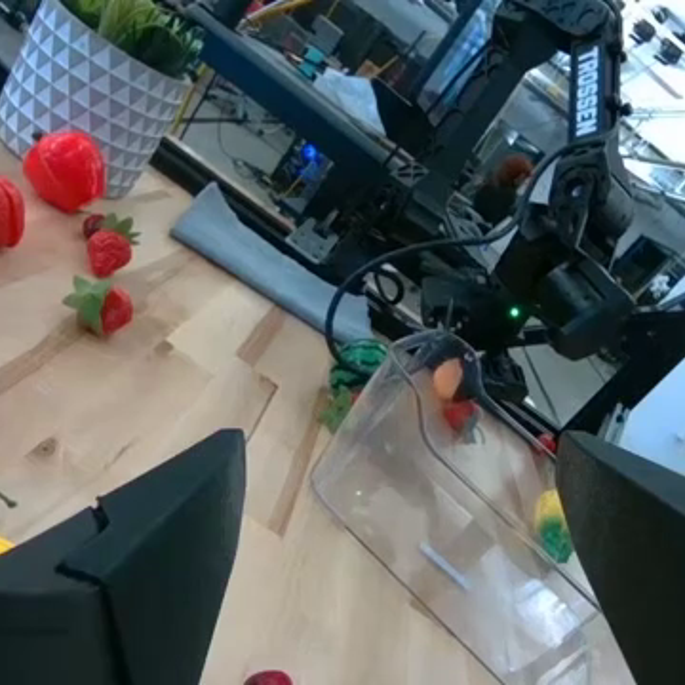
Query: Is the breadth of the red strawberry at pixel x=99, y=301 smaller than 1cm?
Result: No
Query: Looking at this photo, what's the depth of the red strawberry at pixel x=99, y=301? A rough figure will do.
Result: 33cm
